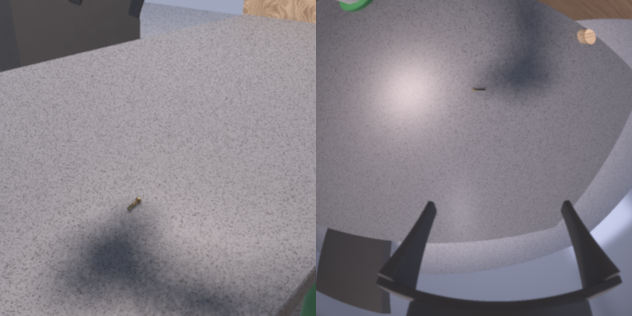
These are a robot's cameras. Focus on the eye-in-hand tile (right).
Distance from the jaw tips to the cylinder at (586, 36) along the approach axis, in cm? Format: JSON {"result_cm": 22.2}
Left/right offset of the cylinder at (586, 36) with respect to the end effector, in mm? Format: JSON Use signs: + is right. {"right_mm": 186}
